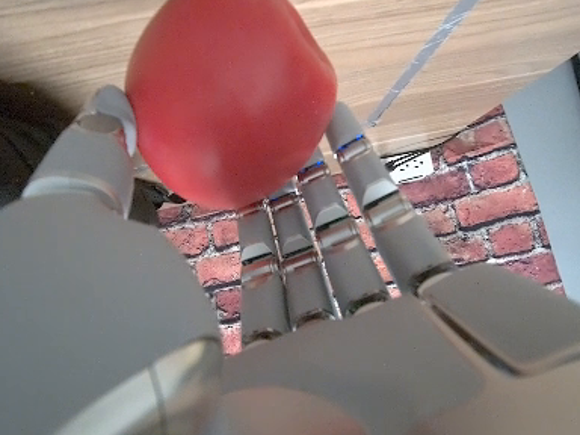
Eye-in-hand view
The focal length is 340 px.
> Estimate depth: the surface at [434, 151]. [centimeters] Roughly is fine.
Maybe 76 cm.
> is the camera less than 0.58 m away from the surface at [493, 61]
yes
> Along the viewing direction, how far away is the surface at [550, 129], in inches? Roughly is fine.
65 in or so.
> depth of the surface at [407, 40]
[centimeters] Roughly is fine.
The depth is 31 cm.
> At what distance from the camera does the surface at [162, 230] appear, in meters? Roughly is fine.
About 0.70 m from the camera.
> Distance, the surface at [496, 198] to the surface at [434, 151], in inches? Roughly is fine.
I get 6 in.
